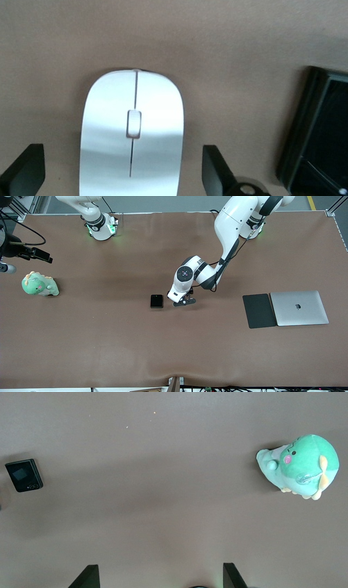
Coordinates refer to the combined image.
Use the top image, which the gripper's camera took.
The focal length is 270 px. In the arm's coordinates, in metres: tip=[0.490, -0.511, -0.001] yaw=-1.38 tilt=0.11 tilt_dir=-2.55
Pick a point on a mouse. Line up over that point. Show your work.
Mouse: pixel (132, 147)
Spot straight below the gripper: (123, 161)
Gap right in the picture ≈ 0.005 m
Gap up in the picture ≈ 0.020 m
Picture right, in the arm's axes = (cos(yaw), sin(yaw)) = (cos(-1.38), sin(-1.38)) = (0.190, -0.982)
Picture up, in the arm's axes = (-sin(yaw), cos(yaw)) = (0.982, 0.190)
Move = gap right × picture right + gap up × picture up = 0.005 × (0.190, -0.982) + 0.020 × (0.982, 0.190) = (0.021, -0.001) m
Goal = tip + move = (0.490, -0.511) + (0.021, -0.001) = (0.511, -0.512) m
Distance to move = √(0.021² + (-0.001)²) = 0.021 m
Already lined up (within 0.02 m)? 0.021 ≥ 0.02, so no
